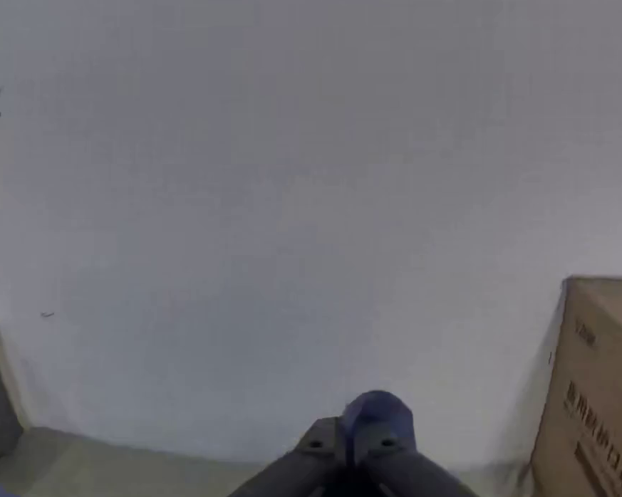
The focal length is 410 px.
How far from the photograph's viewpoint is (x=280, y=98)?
72.6cm

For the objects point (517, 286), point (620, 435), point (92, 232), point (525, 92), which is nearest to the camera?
point (620, 435)

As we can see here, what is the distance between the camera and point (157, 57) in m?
0.739

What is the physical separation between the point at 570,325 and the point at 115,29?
1.153 meters

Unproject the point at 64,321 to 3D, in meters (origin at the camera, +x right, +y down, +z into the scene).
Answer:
(-0.652, 0.187, 0.935)

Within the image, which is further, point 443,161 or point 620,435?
point 443,161

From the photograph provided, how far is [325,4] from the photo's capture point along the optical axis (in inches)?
26.27

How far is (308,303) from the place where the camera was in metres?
0.817

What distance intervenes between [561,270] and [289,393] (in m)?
0.646

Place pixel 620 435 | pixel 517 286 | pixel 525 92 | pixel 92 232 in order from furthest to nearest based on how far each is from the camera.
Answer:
pixel 92 232 → pixel 517 286 → pixel 525 92 → pixel 620 435

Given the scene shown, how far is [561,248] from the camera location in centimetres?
70.9

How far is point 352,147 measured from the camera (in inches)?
28.71

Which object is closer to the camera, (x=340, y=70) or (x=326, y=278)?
(x=340, y=70)

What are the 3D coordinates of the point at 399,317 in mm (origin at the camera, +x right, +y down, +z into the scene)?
(178, 139, 796)

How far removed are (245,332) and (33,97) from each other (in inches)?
30.42

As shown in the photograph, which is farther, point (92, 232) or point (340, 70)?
point (92, 232)

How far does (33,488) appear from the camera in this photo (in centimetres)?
78.1

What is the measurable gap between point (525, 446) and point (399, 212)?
671 millimetres

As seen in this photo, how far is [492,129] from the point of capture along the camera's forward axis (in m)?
0.678

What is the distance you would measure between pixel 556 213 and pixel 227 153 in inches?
25.83

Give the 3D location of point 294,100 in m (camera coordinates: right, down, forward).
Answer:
(-0.033, -0.276, 0.723)

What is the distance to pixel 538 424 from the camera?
2.660ft

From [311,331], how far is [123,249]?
456 millimetres
